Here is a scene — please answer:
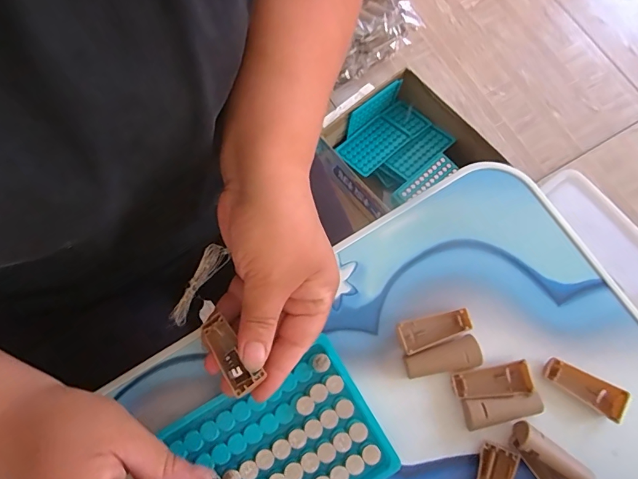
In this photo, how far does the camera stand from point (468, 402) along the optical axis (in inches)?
10.69

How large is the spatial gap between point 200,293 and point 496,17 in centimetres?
102.8

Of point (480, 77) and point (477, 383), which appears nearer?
point (477, 383)

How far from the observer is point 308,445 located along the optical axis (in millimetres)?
258

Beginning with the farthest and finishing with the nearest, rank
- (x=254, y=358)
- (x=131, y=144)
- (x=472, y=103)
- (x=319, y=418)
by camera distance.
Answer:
(x=472, y=103) > (x=319, y=418) > (x=254, y=358) > (x=131, y=144)

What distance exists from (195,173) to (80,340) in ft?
0.548

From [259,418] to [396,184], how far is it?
630 mm

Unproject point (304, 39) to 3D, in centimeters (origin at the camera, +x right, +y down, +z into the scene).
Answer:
(-0.9, -12.0, 25.0)

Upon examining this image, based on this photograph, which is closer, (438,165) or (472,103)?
(438,165)

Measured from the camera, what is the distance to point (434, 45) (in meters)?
0.970

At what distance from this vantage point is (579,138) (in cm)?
90.3

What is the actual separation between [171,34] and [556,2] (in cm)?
114.1

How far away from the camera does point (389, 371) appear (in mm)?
284

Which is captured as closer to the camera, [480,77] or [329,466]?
[329,466]

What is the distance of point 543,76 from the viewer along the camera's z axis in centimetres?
95.8

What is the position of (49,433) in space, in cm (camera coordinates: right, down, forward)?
(-13.5, 9.7, 20.2)

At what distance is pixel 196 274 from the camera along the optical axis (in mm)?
297

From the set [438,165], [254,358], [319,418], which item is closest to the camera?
[254,358]

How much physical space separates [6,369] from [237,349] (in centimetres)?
13.5

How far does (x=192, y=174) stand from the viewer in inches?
10.18

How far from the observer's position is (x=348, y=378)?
10.56 inches

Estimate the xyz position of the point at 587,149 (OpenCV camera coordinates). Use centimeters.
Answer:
(56.6, -19.0, 90.1)

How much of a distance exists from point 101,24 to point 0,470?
217 mm
